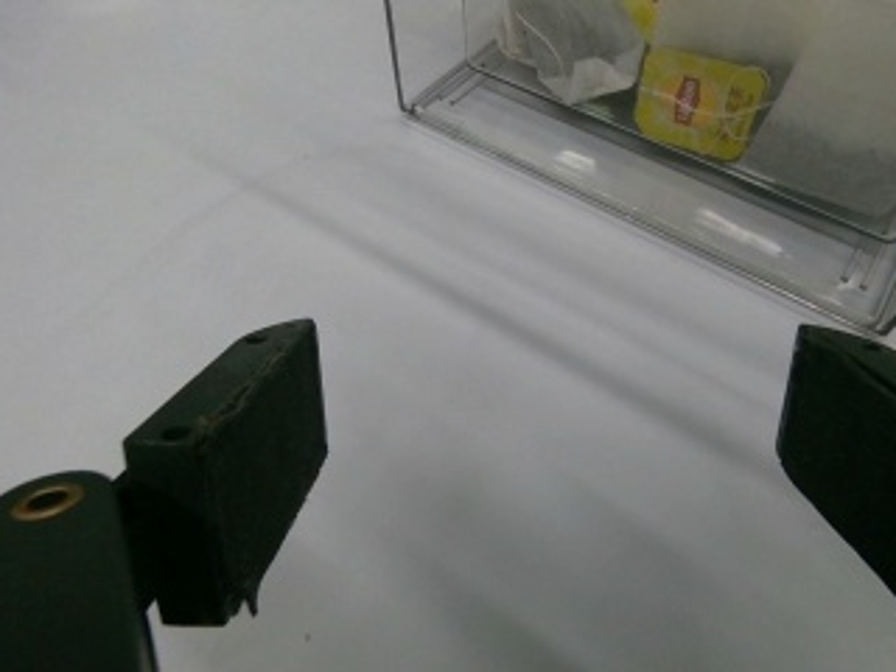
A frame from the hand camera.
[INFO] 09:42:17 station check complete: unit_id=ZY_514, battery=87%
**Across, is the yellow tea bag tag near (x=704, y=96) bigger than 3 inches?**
No

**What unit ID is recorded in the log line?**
ZY_514

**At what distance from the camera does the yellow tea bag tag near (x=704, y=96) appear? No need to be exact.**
~6 inches

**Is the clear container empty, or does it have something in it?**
The clear container has items in it.

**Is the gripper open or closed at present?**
It is open.

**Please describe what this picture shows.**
The picture shows two dark gripper fingers above a white surface, with a clear plastic container holding tea bags with yellow Lipton tags near the top right.

